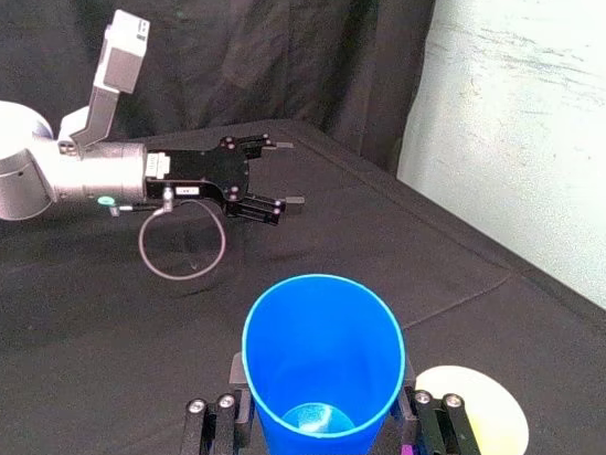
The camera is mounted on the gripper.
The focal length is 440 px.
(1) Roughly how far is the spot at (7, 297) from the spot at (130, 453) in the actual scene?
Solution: 23.6 cm
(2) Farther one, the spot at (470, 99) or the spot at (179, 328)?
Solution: the spot at (470, 99)
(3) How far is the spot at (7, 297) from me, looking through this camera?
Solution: 43.0 cm
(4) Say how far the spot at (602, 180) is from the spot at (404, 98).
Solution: 36.7 cm
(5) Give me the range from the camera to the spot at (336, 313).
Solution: 18.2 cm
